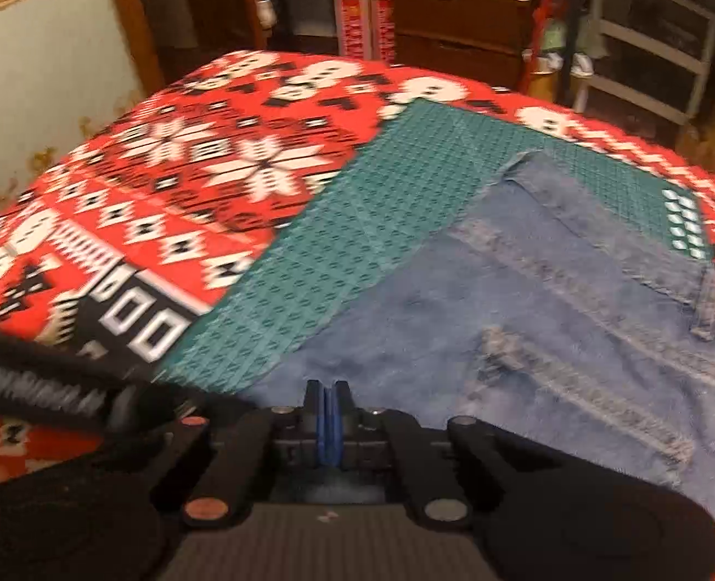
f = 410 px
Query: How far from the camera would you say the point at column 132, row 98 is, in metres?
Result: 1.131 metres
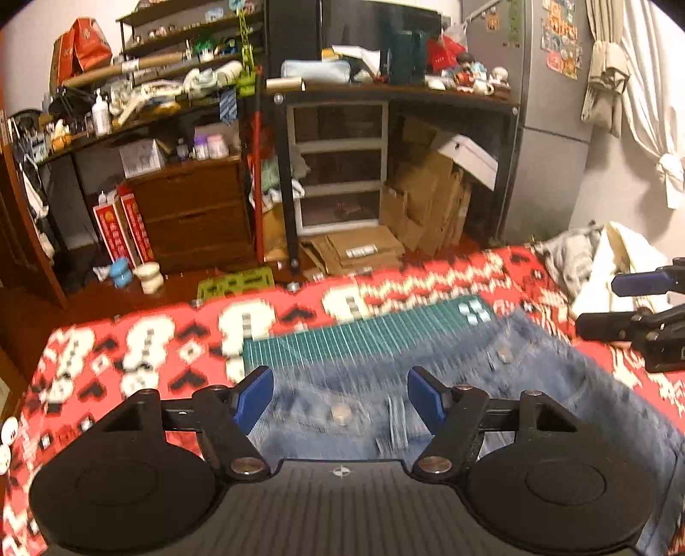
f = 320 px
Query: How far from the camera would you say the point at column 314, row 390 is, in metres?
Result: 0.269 metres
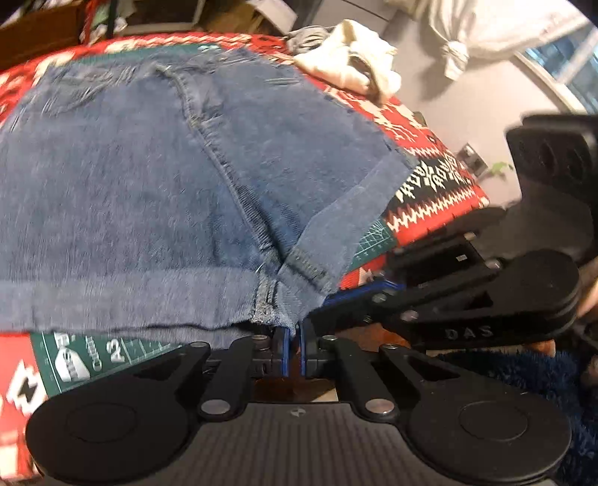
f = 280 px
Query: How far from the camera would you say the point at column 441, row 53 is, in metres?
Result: 1.074 metres
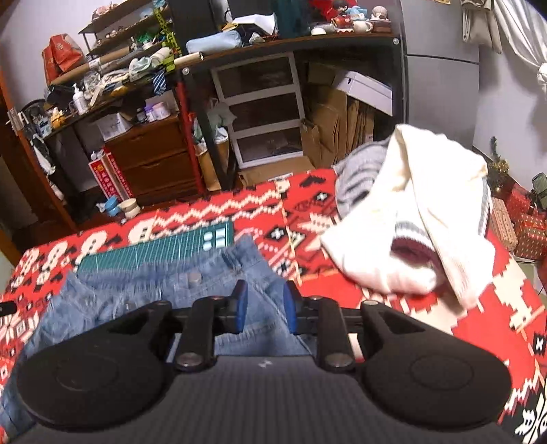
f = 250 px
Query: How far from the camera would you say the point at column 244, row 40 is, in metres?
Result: 0.909 metres
